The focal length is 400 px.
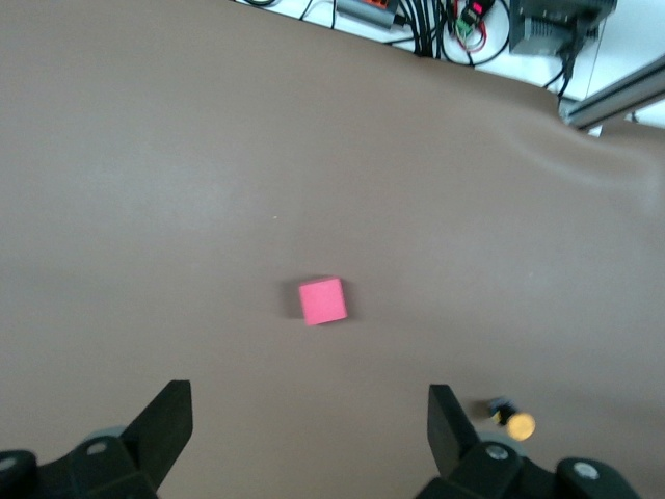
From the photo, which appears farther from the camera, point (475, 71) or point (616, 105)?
point (475, 71)

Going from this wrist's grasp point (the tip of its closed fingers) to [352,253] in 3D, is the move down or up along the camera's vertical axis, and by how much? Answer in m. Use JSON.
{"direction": "up", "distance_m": 0.064}

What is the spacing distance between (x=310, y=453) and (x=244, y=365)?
0.589 ft

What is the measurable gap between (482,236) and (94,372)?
658 mm

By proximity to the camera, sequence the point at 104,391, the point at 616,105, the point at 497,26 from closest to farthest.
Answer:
the point at 616,105 < the point at 104,391 < the point at 497,26

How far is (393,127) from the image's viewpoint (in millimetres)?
651

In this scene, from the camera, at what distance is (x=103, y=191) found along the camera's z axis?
0.623 meters

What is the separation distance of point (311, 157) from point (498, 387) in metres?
0.488

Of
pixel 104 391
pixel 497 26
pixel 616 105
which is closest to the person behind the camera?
pixel 616 105

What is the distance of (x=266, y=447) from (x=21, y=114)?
643 mm

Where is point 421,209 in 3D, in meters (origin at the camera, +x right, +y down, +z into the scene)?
(0.139, -0.072, 0.656)

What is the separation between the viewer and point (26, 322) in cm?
61.8

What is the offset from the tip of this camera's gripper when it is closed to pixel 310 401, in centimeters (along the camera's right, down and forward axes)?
(-3.1, 17.6, 48.4)

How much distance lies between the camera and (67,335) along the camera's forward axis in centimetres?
62.2

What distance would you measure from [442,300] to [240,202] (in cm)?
36.2

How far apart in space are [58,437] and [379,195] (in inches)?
24.85

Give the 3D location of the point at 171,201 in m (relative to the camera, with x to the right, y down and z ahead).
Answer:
(-0.257, -0.083, 0.630)

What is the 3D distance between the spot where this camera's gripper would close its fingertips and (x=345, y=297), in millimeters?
486

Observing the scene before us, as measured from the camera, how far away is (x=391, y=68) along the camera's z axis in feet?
2.130

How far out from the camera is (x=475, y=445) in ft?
0.363

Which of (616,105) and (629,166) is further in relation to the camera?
(629,166)

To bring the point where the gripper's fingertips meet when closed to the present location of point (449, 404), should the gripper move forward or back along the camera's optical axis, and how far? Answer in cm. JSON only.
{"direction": "back", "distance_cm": 3.3}

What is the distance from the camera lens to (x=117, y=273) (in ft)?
2.053

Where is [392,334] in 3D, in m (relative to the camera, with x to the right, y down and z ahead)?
(0.092, 0.130, 0.656)

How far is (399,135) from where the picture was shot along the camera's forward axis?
25.65 inches

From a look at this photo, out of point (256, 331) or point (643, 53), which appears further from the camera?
point (643, 53)

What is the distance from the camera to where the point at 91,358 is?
0.625 m
